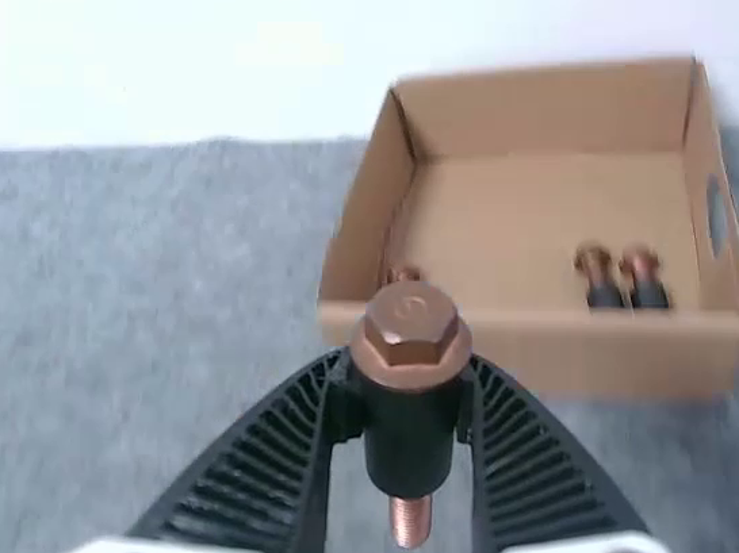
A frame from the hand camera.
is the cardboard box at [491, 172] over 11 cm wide Yes.
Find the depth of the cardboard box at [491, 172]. 0.418 m.
